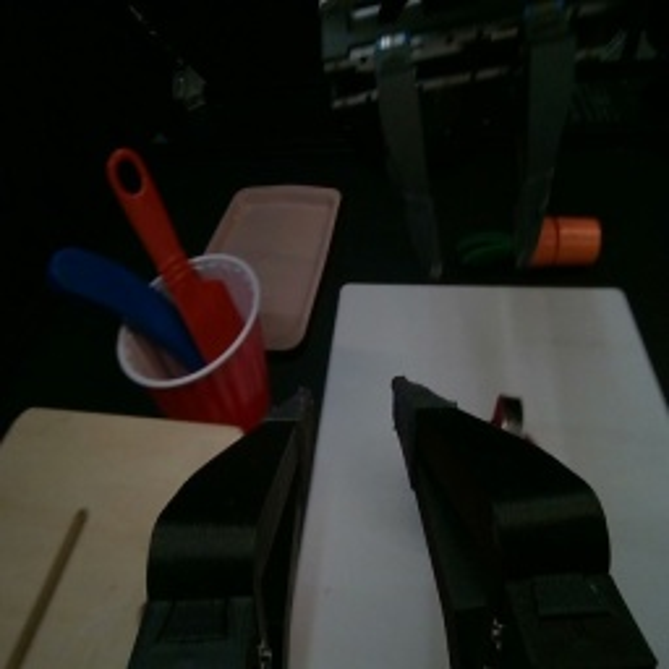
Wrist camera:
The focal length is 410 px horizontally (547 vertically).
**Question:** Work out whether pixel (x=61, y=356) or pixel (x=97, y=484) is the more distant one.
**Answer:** pixel (x=61, y=356)

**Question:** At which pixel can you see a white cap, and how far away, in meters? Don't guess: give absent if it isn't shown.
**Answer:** absent

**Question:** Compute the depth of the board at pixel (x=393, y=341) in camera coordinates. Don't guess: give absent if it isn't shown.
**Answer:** approximately 0.374 m

